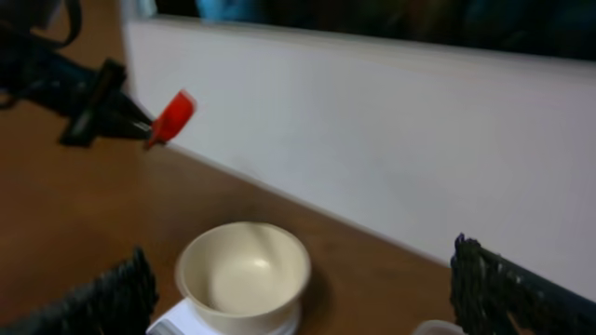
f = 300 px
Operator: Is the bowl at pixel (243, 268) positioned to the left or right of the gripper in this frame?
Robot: left
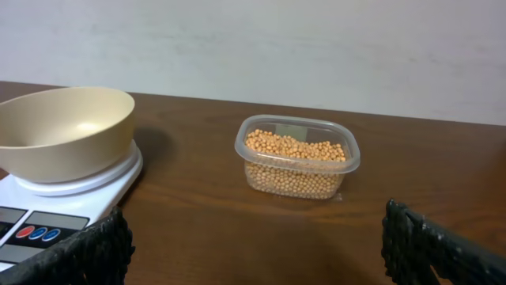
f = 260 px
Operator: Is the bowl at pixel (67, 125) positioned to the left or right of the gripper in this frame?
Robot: left
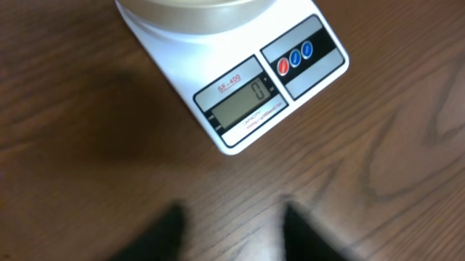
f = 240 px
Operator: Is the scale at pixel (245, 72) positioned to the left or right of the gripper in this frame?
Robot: right
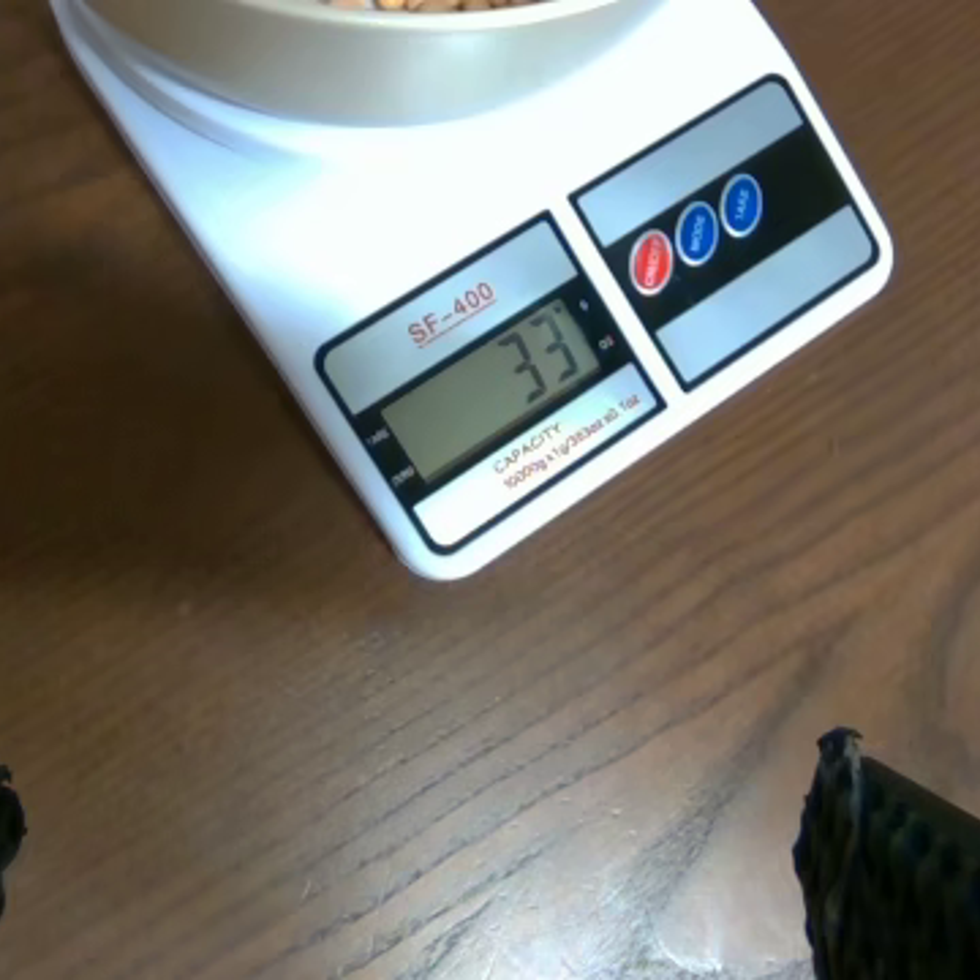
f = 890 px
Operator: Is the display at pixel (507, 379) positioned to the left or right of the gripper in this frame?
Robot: right
